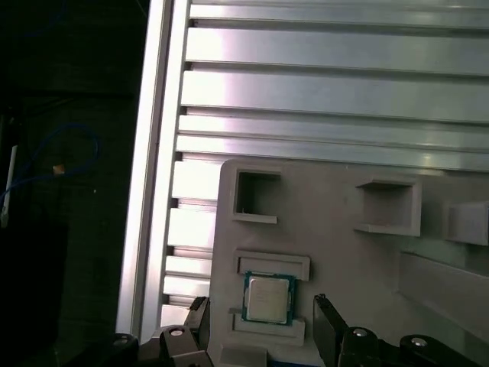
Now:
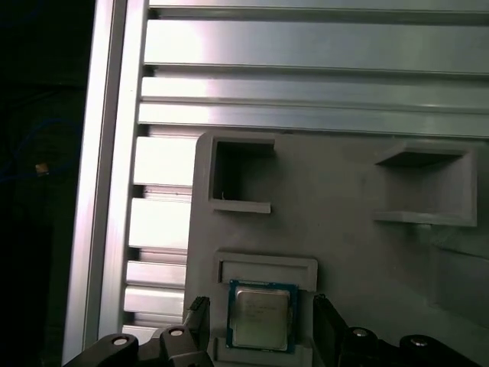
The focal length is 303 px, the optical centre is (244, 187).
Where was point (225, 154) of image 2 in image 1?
[244, 178]
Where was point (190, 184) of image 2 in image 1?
[215, 198]
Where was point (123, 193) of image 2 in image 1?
[163, 205]
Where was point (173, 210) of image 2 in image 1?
[201, 218]
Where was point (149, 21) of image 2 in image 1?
[185, 72]
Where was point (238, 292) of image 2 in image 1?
[251, 280]
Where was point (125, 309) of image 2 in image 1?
[164, 292]
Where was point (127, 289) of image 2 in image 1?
[165, 277]
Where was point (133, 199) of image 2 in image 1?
[171, 209]
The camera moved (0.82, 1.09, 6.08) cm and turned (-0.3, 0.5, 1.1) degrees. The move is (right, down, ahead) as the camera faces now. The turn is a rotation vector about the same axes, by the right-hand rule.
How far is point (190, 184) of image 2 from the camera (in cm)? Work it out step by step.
In image 1: (215, 198)
Lens distortion: small
With the camera's turn undone = (215, 198) rotated by (0.3, -0.5, -1.1) degrees = (213, 197)
Disparity in x = 213 - 190 = 23 px
Pixels from centre = 213 - 244 = -31 px
Depth = (focal length * move right - pixels from centre * move ahead) / disparity = (303 * 0.82 - (-31) * 6.08) / 23 = (248.46 - (-188.48)) / 23 = 436.94 / 23 = 19.0 cm
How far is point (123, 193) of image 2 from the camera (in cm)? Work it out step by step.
In image 1: (163, 205)
Lens distortion: small
With the camera's turn undone = (163, 205) rotated by (0.3, -0.5, -1.1) degrees = (161, 205)
Disparity in x = 161 - 123 = 38 px
Pixels from centre = 161 - 244 = -83 px
Depth = (focal length * move right - pixels from centre * move ahead) / disparity = (303 * 0.82 - (-83) * 6.08) / 38 = (248.46 - (-504.64)) / 38 = 753.1 / 38 = 19.8 cm
